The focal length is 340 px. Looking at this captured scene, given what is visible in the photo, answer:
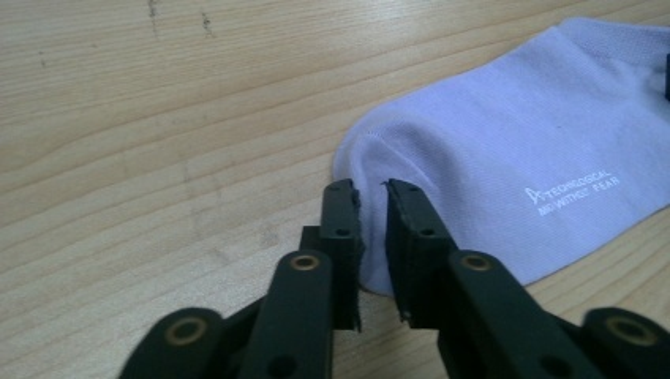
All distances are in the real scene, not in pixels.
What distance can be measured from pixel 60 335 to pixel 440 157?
0.394ft

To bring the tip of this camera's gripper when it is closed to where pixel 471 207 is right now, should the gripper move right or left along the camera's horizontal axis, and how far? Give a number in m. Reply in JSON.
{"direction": "right", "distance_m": 0.029}

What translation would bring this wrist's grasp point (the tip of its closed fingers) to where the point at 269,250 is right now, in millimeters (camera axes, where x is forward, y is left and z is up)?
(-4, 31, -12)

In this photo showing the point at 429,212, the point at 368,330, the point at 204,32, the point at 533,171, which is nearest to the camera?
the point at 429,212

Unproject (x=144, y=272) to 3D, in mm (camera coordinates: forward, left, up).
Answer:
(104, 58, -25)

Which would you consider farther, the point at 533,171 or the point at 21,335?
the point at 533,171

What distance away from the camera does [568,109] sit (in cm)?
14.0

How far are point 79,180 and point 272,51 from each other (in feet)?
0.28

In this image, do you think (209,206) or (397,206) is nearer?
(397,206)

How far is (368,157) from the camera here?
102 millimetres

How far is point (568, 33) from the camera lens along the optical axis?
0.496 feet

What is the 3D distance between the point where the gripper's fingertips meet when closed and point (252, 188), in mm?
39

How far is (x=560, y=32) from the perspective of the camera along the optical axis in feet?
0.49

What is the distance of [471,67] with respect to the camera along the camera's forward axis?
14.9 cm

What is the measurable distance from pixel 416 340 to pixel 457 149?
0.06 metres

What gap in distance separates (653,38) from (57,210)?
24.0 centimetres

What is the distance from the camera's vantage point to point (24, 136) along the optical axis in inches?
4.69

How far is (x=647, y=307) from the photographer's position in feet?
0.37

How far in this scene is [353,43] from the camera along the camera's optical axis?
15.0cm

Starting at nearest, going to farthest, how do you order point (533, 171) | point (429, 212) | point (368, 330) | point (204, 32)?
point (429, 212) < point (368, 330) < point (533, 171) < point (204, 32)

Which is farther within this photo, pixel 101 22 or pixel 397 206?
pixel 101 22

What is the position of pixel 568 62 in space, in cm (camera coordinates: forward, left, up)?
(14.4, -9.8, 5.4)

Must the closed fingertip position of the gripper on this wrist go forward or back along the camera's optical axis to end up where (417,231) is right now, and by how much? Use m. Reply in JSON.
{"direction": "back", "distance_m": 0.041}

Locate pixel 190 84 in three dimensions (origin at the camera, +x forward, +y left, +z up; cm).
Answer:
(13.4, 5.7, 4.1)

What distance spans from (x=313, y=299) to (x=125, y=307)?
0.07 m

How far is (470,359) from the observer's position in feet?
0.20

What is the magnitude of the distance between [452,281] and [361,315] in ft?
0.15
